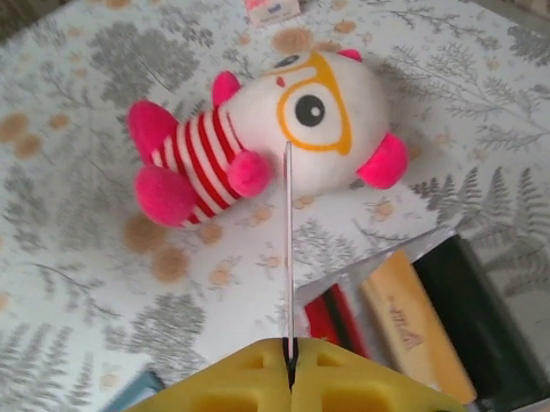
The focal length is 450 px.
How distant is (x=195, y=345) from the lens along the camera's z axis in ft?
1.04

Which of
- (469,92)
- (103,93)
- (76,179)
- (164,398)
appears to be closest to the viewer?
(164,398)

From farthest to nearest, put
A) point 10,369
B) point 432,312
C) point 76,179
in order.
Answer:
point 76,179 > point 10,369 > point 432,312

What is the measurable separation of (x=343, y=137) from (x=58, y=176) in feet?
0.91

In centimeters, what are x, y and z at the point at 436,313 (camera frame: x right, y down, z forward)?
(8.8, 5.9, 24.2)

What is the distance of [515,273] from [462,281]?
88 millimetres

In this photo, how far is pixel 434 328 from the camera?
232 millimetres

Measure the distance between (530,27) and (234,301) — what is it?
1.188ft

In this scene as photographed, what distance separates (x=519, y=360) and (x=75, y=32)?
0.55 m

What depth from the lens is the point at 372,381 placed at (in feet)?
0.23

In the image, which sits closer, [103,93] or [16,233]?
[16,233]

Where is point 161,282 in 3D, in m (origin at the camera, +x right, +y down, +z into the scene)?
(-0.087, 0.059, 0.344)

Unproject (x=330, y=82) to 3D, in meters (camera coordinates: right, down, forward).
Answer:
(0.038, -0.084, 0.298)

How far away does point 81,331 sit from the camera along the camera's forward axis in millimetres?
336

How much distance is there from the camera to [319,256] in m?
0.33

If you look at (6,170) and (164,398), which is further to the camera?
(6,170)

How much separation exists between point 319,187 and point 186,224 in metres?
0.10

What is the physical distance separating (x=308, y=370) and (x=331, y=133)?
228mm

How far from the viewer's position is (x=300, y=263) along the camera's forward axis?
0.33m

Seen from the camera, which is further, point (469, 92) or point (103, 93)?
point (103, 93)

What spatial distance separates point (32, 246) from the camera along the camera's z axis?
38.3 cm

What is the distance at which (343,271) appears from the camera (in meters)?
0.27

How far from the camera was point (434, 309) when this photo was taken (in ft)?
0.80
